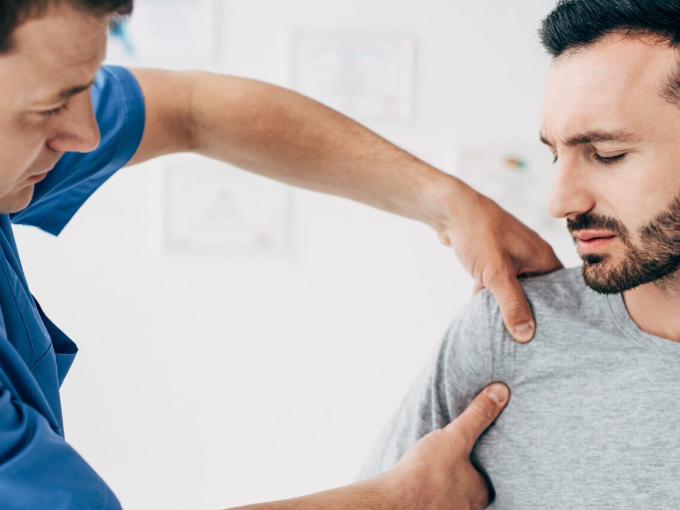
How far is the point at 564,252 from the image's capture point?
112 inches

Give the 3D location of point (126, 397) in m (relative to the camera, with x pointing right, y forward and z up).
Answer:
(-0.78, 2.80, -0.52)

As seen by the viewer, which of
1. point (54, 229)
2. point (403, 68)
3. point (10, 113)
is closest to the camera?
point (10, 113)

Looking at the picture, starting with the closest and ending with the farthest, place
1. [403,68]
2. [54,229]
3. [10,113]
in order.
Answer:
[10,113] < [54,229] < [403,68]

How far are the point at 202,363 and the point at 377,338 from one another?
0.65 meters

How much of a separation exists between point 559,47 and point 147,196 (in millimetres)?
1927

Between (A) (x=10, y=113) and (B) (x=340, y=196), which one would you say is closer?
(A) (x=10, y=113)

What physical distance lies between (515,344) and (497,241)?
175 mm

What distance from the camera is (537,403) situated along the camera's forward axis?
1.21m

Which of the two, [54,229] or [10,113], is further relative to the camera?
[54,229]

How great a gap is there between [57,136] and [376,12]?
6.94ft

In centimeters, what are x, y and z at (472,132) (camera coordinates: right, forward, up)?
(49, 279, 45)

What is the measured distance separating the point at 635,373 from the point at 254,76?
196 centimetres

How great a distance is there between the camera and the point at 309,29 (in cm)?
273

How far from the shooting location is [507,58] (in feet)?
9.11

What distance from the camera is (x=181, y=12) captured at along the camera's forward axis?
2.74 m

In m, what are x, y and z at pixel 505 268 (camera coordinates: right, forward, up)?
(0.27, 1.25, -0.02)

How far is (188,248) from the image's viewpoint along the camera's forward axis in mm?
2796

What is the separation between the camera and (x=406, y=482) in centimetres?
108

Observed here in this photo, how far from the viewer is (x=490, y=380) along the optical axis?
1.25 m

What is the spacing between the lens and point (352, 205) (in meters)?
2.78

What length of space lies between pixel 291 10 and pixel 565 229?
1.29 meters

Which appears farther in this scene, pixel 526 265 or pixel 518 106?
pixel 518 106
